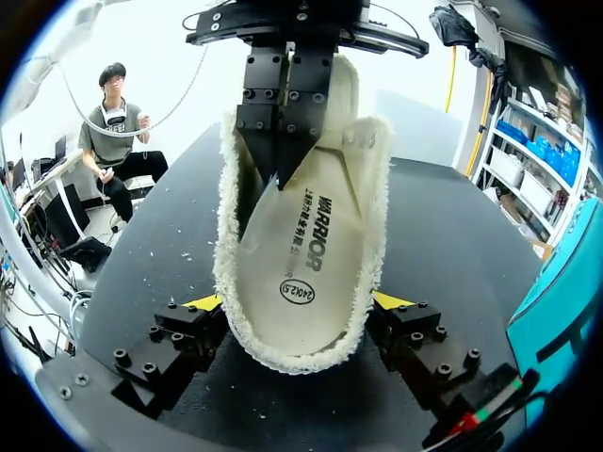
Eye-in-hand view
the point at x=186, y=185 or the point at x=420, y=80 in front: the point at x=186, y=185
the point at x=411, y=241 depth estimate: 7 inches
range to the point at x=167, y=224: 7 inches
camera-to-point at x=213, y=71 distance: 39 inches
